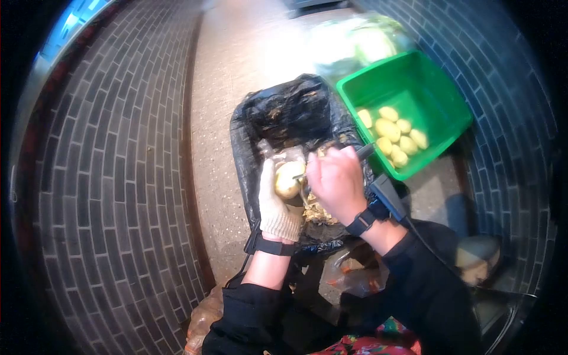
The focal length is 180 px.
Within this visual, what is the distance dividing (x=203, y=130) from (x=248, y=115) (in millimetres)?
589

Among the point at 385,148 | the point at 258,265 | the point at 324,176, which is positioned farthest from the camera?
the point at 385,148

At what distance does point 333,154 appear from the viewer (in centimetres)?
27.5

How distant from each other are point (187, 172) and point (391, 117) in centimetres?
110.0

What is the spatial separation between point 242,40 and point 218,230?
4.584ft

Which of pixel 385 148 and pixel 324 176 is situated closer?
pixel 324 176

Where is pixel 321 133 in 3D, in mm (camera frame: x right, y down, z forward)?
(149, -198, 755)

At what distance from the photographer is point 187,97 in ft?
3.490

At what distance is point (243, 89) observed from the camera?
100.2cm

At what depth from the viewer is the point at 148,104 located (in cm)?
71.4

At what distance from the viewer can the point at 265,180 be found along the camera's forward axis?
28.4 cm

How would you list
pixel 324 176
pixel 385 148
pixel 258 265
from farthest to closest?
pixel 385 148 → pixel 258 265 → pixel 324 176

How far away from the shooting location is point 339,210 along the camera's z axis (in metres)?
0.248

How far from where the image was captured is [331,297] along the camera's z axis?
720 mm

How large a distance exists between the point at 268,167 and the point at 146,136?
2.602 ft

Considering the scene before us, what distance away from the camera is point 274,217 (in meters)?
0.278

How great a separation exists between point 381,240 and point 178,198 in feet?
2.991

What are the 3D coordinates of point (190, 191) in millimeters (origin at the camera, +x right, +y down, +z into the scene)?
(-564, 67, 962)

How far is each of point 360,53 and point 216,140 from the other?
892 millimetres

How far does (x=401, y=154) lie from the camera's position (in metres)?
0.635

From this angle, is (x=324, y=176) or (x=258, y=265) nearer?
(x=324, y=176)

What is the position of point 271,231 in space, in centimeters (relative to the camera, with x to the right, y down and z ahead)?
(-2.4, 8.1, 28.1)
